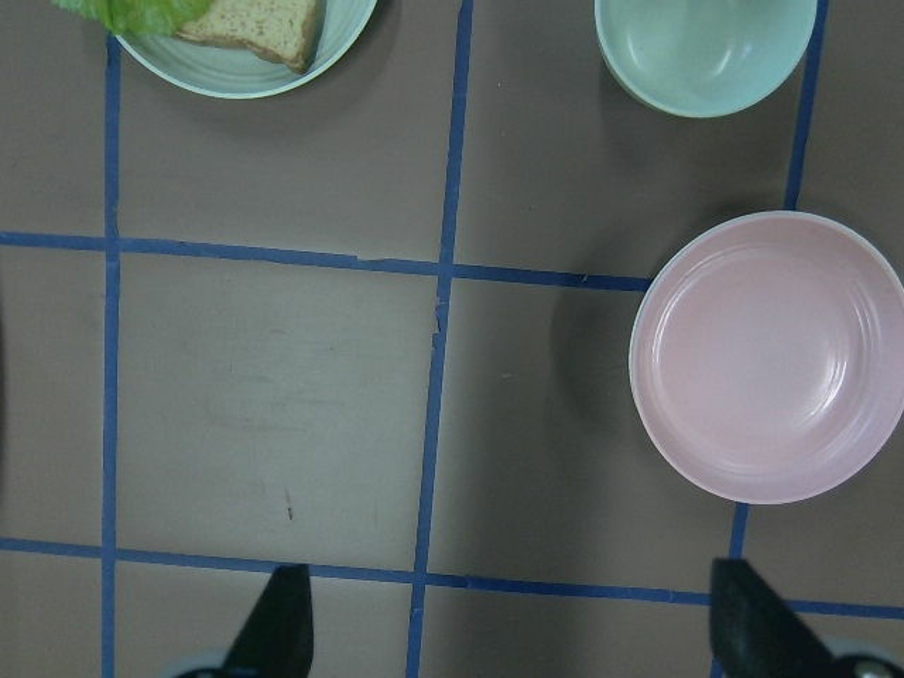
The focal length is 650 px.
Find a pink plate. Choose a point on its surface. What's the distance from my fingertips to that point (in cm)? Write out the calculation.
Where the fingertips would meet: at (506, 576), depth ≈ 16.0 cm
Pink plate: at (767, 359), depth ≈ 48.3 cm
Ahead = object depth − fingertip depth = 48.3 − 16.0 = 32.3 cm
Right of the fingertips ≈ 21.7 cm
Down from the fingertips ≈ -4.4 cm
Distance = √(ahead² + right² + down²) = √(32.3² + 21.7² + (-4.4)²) = 39.2 cm
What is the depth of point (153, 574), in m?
0.513
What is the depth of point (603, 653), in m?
0.522
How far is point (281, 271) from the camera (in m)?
0.480
